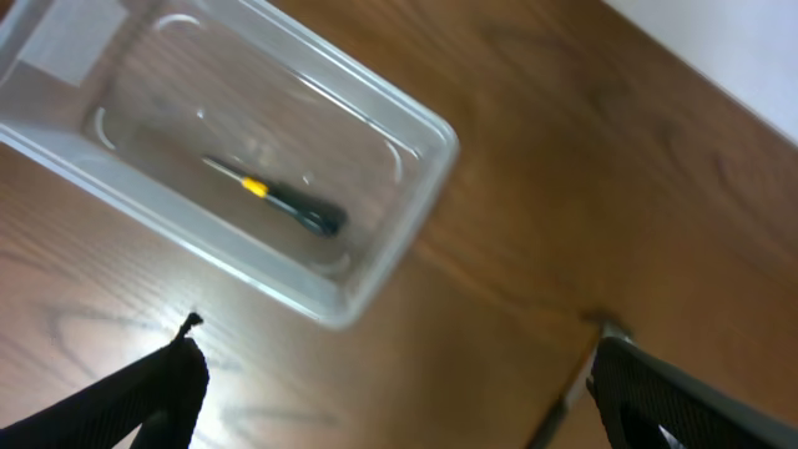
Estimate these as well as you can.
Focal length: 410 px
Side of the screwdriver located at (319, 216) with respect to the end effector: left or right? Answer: Left
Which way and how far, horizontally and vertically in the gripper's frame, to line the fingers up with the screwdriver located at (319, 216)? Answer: 7.7 cm left, 9.0 cm down
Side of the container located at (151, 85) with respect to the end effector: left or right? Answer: Left
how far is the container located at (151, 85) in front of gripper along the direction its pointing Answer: Roughly 33.0 cm
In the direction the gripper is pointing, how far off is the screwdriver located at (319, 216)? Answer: Roughly 29.7 cm
